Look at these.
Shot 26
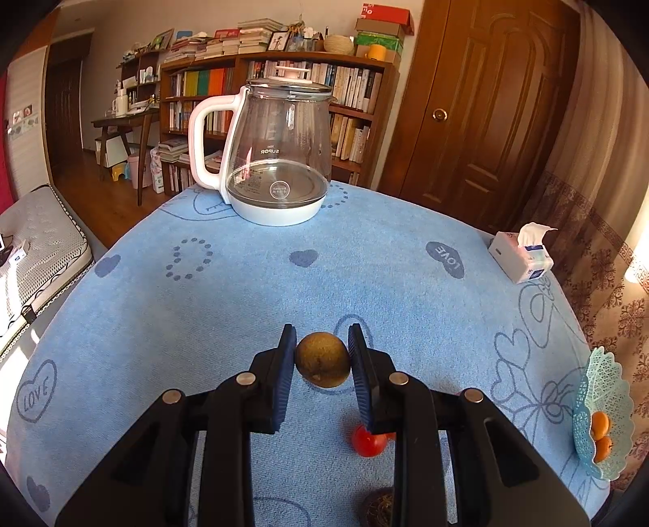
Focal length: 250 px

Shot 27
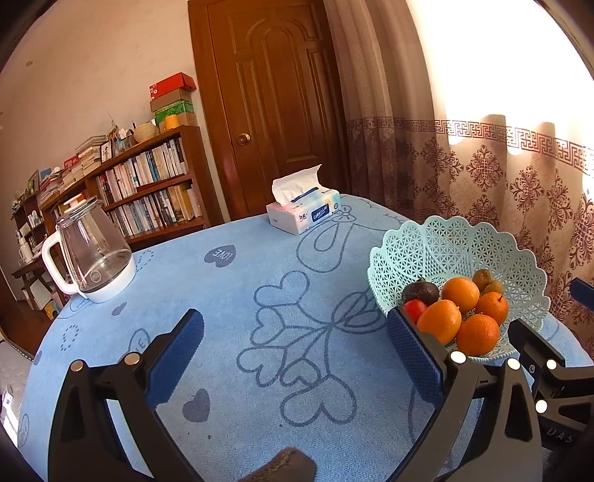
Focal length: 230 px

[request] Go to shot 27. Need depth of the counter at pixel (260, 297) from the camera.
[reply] about 28.5 cm
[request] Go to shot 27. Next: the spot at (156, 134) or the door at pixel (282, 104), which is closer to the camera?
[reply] the spot at (156, 134)
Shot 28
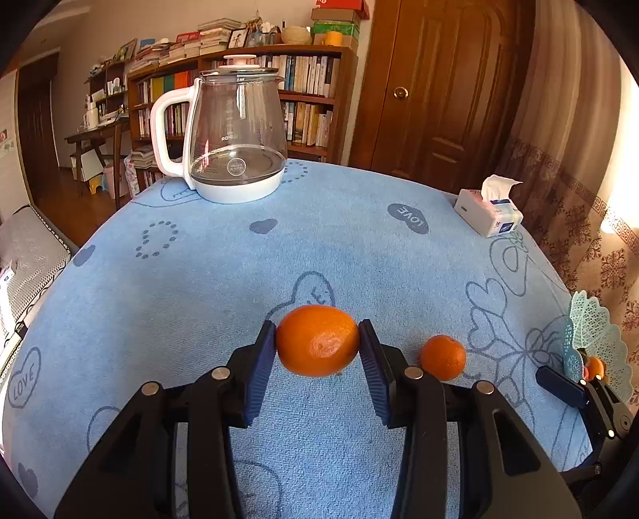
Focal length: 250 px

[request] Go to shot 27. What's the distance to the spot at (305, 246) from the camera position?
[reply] about 37.4 cm
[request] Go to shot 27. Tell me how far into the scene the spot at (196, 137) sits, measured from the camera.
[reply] about 109.6 cm
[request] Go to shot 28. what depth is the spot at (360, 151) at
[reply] about 124.4 cm
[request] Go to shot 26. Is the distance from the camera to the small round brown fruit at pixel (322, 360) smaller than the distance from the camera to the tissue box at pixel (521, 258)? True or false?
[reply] true
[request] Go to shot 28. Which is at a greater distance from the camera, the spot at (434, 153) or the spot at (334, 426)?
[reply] the spot at (434, 153)
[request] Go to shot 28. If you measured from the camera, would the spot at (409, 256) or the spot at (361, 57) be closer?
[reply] the spot at (409, 256)
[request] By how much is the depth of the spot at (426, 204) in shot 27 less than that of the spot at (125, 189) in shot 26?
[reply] 88.1 cm
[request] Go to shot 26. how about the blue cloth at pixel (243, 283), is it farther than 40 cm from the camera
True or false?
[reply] false
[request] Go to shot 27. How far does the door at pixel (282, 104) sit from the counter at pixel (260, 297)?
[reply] about 122.0 cm
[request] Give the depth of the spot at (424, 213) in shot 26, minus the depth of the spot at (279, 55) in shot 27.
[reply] -55.6 cm
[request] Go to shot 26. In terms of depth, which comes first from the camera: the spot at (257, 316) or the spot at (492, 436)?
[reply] the spot at (492, 436)
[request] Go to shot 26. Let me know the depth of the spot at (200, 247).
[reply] about 26.1 cm
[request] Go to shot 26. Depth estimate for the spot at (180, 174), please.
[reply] about 164.6 cm
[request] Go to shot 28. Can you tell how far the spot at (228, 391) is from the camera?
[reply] about 7.1 cm
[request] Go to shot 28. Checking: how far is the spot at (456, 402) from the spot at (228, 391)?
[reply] about 7.9 cm
